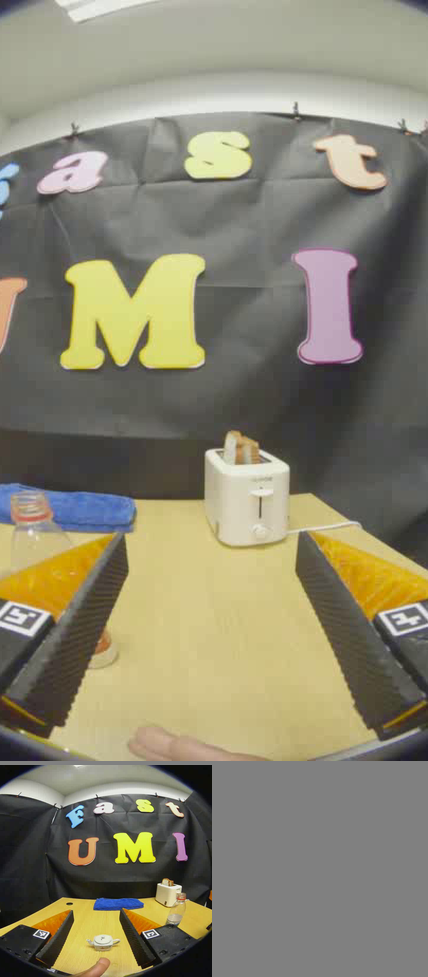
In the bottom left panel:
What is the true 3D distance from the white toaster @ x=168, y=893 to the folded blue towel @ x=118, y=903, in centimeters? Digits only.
34.3
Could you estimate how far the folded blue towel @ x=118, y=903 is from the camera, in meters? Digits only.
0.605
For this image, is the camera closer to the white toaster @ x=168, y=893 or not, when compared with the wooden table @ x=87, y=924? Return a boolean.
false
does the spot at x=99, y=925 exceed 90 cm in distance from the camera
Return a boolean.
false
